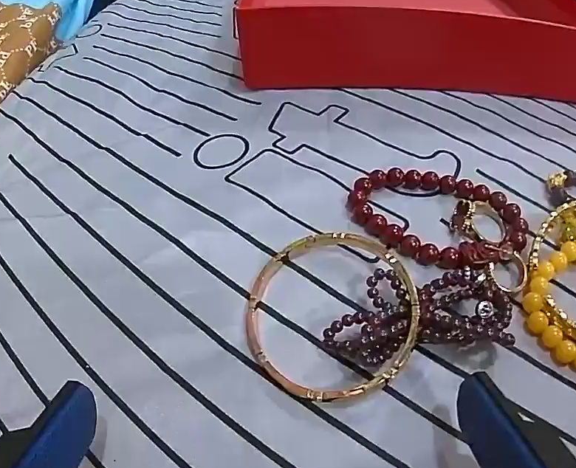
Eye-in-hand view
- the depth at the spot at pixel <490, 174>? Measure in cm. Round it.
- 19 centimetres
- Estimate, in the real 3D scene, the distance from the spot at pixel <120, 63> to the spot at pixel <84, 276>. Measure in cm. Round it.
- 18 centimetres
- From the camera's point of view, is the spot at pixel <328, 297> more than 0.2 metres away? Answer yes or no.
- No
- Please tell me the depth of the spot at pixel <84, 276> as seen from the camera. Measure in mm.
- 157 millimetres
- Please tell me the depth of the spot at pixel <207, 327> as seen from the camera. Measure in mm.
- 143 millimetres
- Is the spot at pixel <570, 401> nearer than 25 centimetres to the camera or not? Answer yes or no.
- Yes
